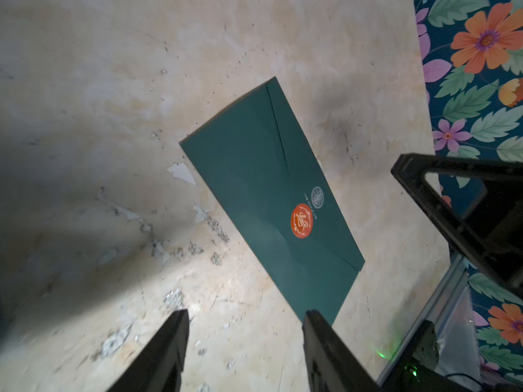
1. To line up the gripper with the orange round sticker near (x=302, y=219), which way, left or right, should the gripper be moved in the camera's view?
right
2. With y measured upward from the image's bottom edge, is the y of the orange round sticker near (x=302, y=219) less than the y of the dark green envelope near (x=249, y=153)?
yes
